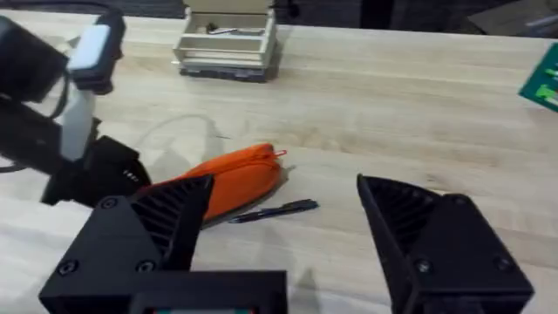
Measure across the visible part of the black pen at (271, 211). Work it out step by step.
True size ≈ 14.0 cm
Opposite edges: (230, 220), (316, 203)
Apparent size = sqrt((316 - 230)^2 + (220 - 203)^2) = 88 px
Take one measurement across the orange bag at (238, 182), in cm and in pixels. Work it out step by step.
True size ≈ 8.2 cm
Opposite edges: (226, 154), (247, 203)
Apparent size = sqrt((247 - 226)^2 + (203 - 154)^2) = 53 px
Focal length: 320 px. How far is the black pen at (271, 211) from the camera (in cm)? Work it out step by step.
Distance from the camera = focal length * true size / apparent size = 320 * 14.0 / 88 = 50.9 cm
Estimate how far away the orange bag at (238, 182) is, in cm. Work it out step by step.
Distance from the camera = focal length * true size / apparent size = 320 * 8.2 / 53 = 49.5 cm
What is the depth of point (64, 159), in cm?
34.3
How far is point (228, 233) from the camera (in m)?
0.503
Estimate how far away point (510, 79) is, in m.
0.590
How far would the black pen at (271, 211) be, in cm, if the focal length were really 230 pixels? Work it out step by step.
Distance from the camera = focal length * true size / apparent size = 230 * 14.0 / 88 = 36.6 cm
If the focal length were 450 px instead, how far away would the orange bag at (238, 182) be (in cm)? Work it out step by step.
Distance from the camera = focal length * true size / apparent size = 450 * 8.2 / 53 = 69.6 cm
